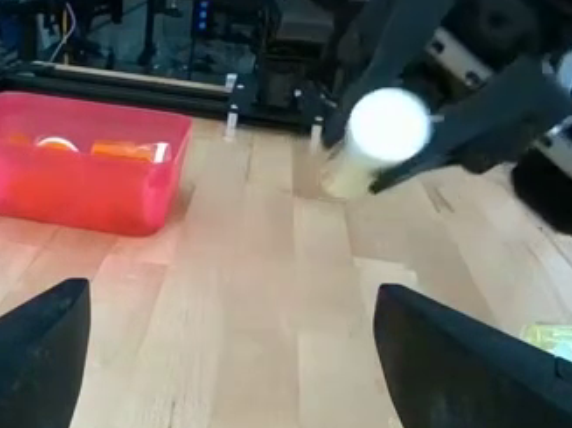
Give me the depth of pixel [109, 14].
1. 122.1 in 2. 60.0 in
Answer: 1
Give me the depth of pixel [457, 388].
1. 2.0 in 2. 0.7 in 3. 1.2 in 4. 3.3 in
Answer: 4
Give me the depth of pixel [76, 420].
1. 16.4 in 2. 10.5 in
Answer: 2
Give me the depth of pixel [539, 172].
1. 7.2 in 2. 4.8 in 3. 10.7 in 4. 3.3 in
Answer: 3
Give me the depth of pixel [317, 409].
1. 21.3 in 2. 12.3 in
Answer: 2
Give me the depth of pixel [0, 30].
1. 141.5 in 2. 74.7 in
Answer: 2
